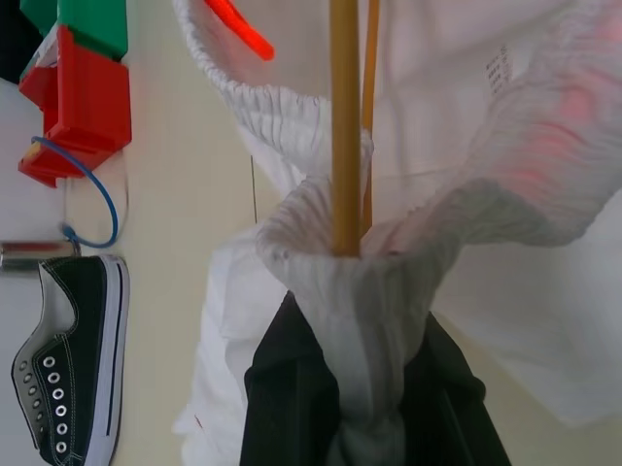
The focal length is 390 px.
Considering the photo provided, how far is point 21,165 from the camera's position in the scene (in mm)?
430

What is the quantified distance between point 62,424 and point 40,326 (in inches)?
3.86

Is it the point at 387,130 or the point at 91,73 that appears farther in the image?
the point at 91,73

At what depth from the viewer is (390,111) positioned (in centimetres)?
21.0

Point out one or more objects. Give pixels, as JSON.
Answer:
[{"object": "thin yellow-tan wire hanger", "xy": [345, 147]}]

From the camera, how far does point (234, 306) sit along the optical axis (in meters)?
0.231

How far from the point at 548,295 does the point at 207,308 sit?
0.635 ft

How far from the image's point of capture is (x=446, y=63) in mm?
194

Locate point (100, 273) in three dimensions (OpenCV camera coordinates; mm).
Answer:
(-210, 39, 381)

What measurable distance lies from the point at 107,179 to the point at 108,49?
151 mm

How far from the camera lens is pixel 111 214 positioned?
0.442 metres

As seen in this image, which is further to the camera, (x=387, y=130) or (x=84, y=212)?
(x=84, y=212)

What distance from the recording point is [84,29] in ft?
1.356

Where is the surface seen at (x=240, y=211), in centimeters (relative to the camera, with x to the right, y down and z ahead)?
(-5.3, -1.8, 29.4)

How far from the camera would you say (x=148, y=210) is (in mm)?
393

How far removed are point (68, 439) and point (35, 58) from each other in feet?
1.358

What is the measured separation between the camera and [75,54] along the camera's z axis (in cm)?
39.7

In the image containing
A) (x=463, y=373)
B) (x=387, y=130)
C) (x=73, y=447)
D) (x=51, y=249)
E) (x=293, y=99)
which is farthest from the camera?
(x=51, y=249)
